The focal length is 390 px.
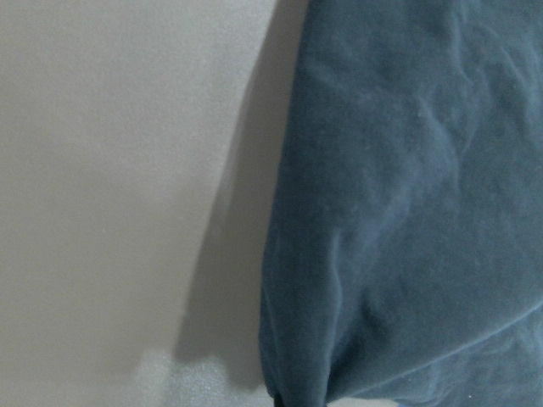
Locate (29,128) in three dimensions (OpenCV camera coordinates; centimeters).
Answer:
(-6.6, -2.1, 10.7)

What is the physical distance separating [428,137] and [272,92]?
71mm

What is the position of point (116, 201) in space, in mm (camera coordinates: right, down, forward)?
(-48, -1, 122)

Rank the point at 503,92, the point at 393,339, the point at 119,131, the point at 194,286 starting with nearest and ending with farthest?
the point at 119,131
the point at 194,286
the point at 393,339
the point at 503,92

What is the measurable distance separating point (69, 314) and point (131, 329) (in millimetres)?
20

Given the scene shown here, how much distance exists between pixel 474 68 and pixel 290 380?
0.491 feet

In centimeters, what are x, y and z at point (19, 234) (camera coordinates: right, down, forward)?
(-7.2, 0.8, 11.2)

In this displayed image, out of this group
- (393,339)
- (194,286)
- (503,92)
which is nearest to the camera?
(194,286)

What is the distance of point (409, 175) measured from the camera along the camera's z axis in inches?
6.30

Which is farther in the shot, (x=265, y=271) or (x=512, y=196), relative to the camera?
(x=512, y=196)

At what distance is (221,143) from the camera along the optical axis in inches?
5.21

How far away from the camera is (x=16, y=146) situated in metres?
0.107

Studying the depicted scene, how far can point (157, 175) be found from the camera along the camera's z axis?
0.125 meters

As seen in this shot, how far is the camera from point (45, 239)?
0.377 ft

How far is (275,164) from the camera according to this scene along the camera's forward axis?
0.468ft

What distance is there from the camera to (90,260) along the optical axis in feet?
0.400

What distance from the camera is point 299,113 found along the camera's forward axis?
0.140 meters

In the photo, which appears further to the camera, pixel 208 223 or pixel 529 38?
pixel 529 38

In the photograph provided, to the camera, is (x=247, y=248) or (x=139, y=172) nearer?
(x=139, y=172)

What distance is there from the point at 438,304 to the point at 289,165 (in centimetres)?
9.6

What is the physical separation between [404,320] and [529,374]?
0.448 feet

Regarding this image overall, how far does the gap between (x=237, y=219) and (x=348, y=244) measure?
0.042m

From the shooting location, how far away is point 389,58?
151 mm
